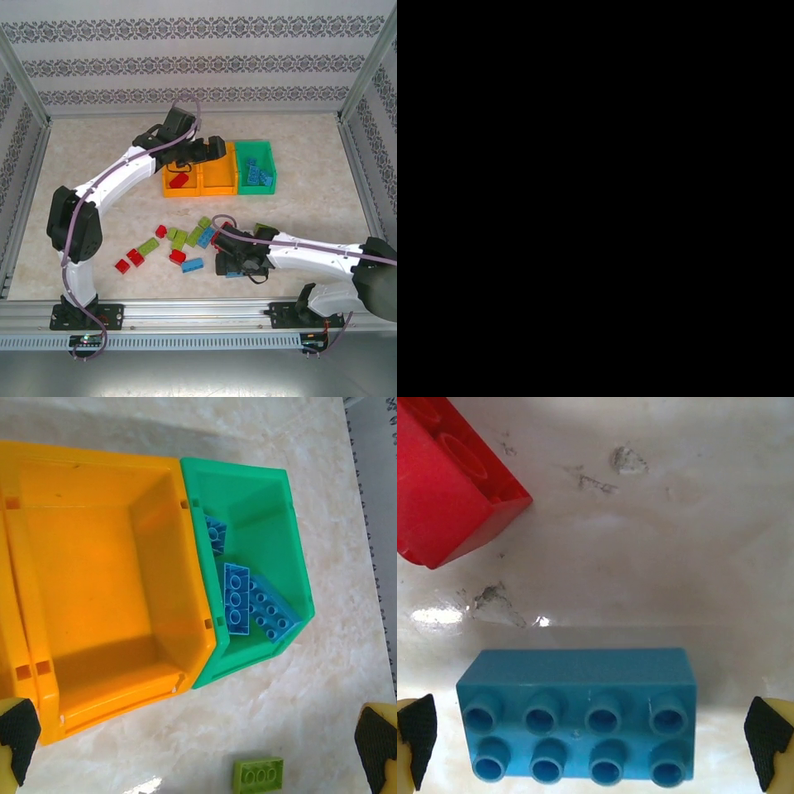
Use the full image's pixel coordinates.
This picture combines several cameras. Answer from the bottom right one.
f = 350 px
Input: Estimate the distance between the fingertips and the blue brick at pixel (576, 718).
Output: 0.004 m.
